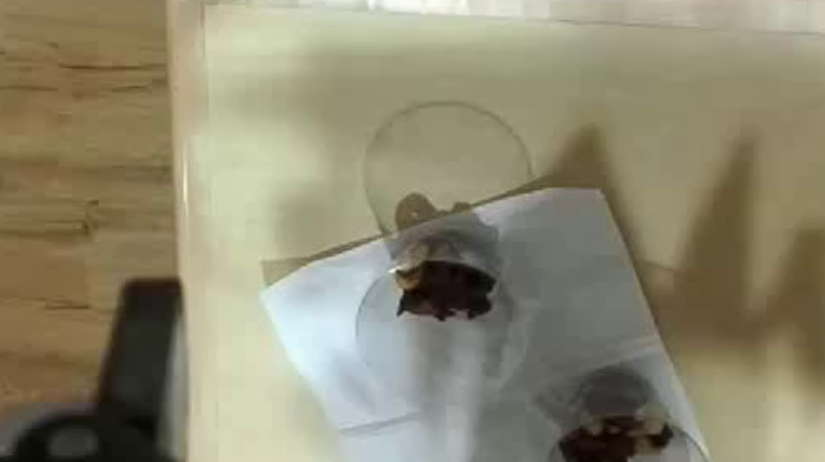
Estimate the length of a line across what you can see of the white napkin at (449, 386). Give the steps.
Physical size ≈ 20.1 cm
Edges: (336, 428), (650, 313)
Apparent size = √((650 - 336)² + (428 - 313)²) = 334 px
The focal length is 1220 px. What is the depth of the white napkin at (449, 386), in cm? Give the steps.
Distance = focal length · physical size / apparent size = 1220 · 20.1 / 334 = 73.4 cm
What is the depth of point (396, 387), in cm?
73.5
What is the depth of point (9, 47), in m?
1.54
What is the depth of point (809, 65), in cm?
62.0
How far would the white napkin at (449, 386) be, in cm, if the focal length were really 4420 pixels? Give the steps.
Distance = focal length · physical size / apparent size = 4420 · 20.1 / 334 = 266.0 cm
